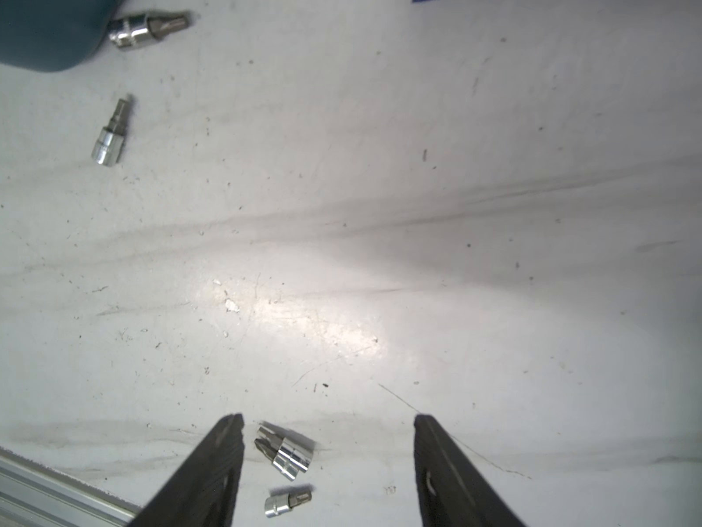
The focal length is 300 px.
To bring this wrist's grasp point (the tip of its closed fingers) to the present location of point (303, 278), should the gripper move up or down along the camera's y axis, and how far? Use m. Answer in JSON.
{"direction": "up", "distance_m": 0.043}

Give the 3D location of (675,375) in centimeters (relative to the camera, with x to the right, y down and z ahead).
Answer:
(15.4, 5.0, 15.3)

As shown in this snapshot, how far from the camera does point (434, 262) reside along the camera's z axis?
0.151 metres

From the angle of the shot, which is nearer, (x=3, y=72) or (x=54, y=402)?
(x=3, y=72)

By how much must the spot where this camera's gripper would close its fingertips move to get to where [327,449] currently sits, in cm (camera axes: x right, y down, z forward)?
(-0.9, 5.8, 8.9)

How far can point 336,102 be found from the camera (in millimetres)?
137

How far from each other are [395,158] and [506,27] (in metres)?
0.063

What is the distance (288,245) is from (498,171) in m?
0.106

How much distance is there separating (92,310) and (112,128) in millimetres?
108

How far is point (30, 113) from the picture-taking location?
0.151m

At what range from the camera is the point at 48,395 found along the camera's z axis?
197 millimetres

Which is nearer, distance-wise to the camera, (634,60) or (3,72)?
(634,60)

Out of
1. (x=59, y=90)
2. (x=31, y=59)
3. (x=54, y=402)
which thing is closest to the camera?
(x=31, y=59)

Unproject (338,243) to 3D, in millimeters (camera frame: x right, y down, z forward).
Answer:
(-7, -10, 153)

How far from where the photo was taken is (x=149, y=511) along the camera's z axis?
0.185ft

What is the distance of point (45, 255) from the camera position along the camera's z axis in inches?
6.74

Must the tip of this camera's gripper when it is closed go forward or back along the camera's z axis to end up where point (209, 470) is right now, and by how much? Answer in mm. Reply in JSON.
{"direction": "back", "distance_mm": 27}

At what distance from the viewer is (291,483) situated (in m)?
0.193

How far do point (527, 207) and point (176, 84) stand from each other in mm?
178

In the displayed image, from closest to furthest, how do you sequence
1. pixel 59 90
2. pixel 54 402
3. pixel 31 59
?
pixel 31 59, pixel 59 90, pixel 54 402

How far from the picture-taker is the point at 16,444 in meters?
0.213

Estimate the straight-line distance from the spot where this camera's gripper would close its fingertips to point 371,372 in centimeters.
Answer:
7.6

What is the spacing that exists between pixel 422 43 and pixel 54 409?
1.048 feet

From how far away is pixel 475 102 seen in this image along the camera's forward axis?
13.3cm

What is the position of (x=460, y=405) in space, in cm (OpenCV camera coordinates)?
(5.9, 7.3, 16.8)

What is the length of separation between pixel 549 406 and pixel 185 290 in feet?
0.686
